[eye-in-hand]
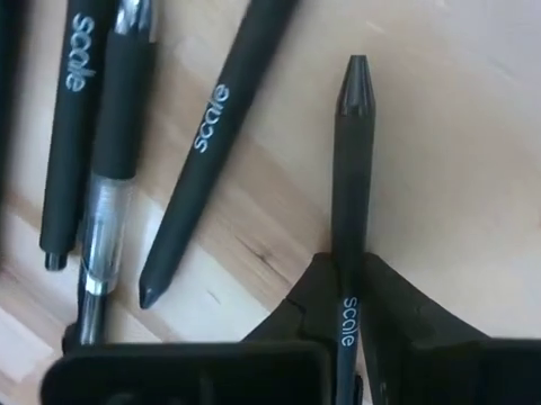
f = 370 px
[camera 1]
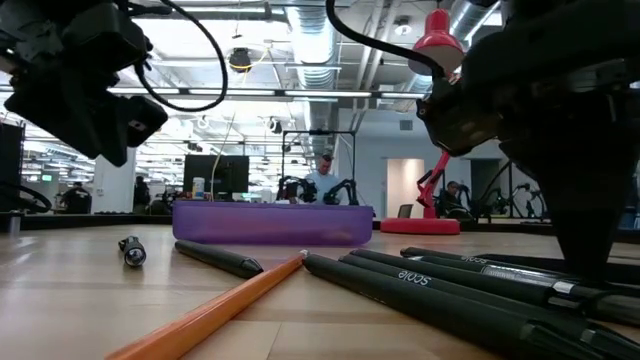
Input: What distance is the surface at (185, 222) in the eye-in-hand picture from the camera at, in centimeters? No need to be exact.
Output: 10 centimetres
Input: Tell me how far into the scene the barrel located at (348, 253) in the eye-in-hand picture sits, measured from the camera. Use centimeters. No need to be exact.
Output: 9 centimetres
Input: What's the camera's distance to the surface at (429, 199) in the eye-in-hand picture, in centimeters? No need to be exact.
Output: 9 centimetres
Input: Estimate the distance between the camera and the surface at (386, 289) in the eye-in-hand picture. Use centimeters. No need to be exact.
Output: 8 centimetres
